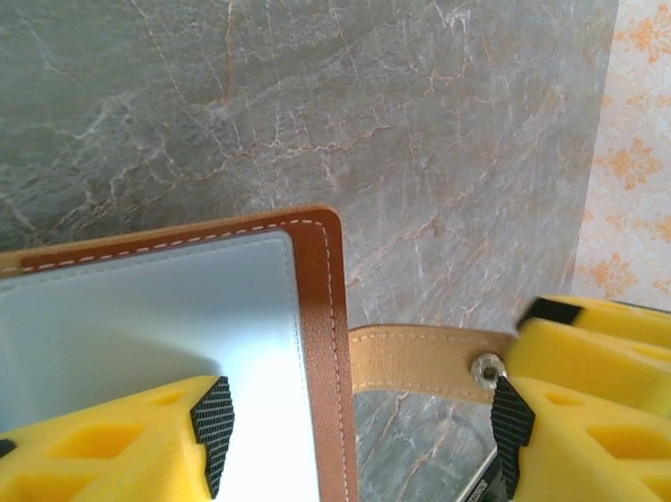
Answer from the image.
- the tan strap at (427, 360) offset left or right of the jaws: right by 2 cm
- forward distance from fingertips along the approach axis to the tan strap at (427, 360): 3 cm
